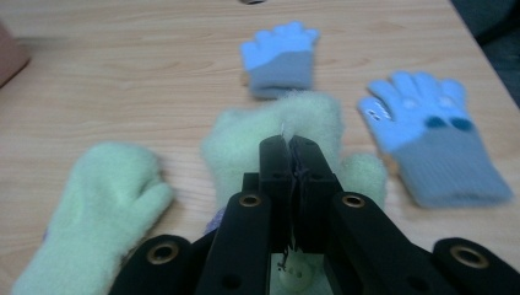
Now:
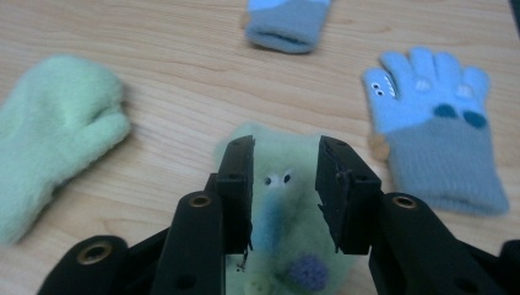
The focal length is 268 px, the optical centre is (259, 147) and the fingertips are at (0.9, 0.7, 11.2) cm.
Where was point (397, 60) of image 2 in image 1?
[383, 86]
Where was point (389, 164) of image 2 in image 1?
[401, 177]
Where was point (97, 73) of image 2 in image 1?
[137, 152]
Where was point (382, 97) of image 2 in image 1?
[379, 121]
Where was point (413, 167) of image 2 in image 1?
[422, 176]
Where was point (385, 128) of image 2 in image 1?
[389, 147]
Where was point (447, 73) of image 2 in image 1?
[427, 89]
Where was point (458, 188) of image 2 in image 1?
[464, 186]
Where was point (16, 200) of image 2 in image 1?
[95, 277]
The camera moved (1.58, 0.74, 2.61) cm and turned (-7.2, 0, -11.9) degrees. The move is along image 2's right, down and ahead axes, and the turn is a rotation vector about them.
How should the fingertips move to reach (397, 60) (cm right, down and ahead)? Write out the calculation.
Same point in image 1: (383, 86)
Lens distortion: small
Without the rotation = (383, 86) rotated by (7.2, 0, 11.9) degrees = (401, 78)
Shift in y = 78 - 60 = 18 px
Pixels from centre = 78 - 147 = -69 px
Depth = (focal length · move down - pixels from centre · move ahead) / shift = (268 · 0.74 - (-69) · 2.61) / 18 = (198.32 - (-180.09)) / 18 = 378.41 / 18 = 21.0 cm
Right of the camera ≈ 11.0 cm
Down from the camera ≈ -6.8 cm
From the fingertips = (right, down, depth) - fingertips = (11.0, -6.8, 21.0) - (0.9, 0.7, 11.2) = (10.1, -7.5, 9.8) cm
If I closed now, would that point be between the fingertips? no
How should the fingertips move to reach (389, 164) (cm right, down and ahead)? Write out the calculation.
Same point in image 1: (401, 177)
Lens distortion: small
Without the rotation = (401, 177) rotated by (7.2, 0, 11.9) degrees = (394, 172)
Shift in y = 172 - 164 = 8 px, too small to triangulate
Estimated depth ≈ 15.7 cm
Right of the camera = (x - centre x) · depth / focal length = (389 - 259) · 15.7 / 268 = 7.6 cm
Down from the camera = (y - centre y) · depth / focal length = (164 - 147) · 15.7 / 268 = 1.0 cm
From the fingertips = (right, down, depth) - fingertips = (7.6, 1.0, 15.7) - (0.9, 0.7, 11.2) = (6.7, 0.3, 4.5) cm
If I closed now, would that point be between the fingertips? no
